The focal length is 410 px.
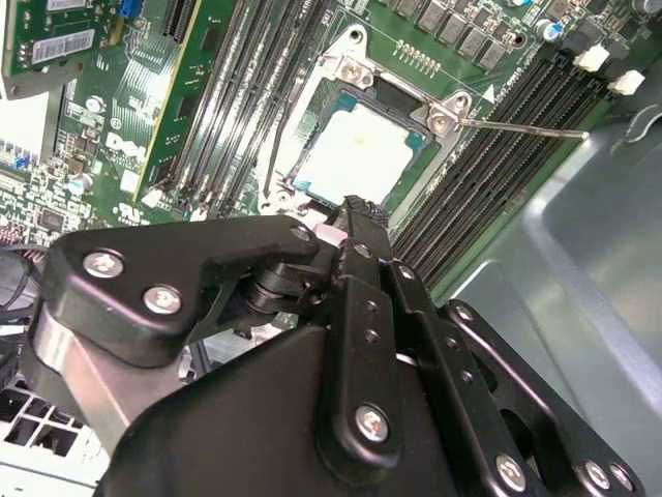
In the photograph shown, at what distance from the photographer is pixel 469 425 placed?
0.233 feet

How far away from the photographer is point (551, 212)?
0.203 meters

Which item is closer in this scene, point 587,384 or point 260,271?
point 260,271

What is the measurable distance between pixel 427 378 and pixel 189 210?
156mm

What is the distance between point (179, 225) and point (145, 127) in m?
0.132

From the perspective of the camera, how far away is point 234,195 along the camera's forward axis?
0.214m

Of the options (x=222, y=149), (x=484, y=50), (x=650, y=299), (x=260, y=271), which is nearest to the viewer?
(x=260, y=271)

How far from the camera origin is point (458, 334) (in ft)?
0.326

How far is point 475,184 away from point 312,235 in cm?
12.2

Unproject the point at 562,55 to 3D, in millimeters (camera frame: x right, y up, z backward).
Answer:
(93, 76, -162)

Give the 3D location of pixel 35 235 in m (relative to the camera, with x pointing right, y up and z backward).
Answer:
(-0.168, 0.006, -0.233)

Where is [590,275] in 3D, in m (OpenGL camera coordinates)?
(0.108, -0.012, -0.168)

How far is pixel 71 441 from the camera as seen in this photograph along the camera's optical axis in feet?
0.766

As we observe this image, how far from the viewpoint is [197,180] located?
0.208 meters

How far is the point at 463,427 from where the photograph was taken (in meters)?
0.071

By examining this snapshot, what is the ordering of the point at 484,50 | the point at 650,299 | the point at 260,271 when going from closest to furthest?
1. the point at 260,271
2. the point at 650,299
3. the point at 484,50

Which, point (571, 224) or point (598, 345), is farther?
point (571, 224)

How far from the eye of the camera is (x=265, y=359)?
72 millimetres

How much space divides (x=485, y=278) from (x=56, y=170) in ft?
0.767

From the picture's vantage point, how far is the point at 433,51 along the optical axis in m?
0.175

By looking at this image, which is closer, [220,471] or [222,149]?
[220,471]

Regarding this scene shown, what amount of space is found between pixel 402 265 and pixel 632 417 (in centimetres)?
8.8

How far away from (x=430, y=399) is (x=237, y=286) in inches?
2.17
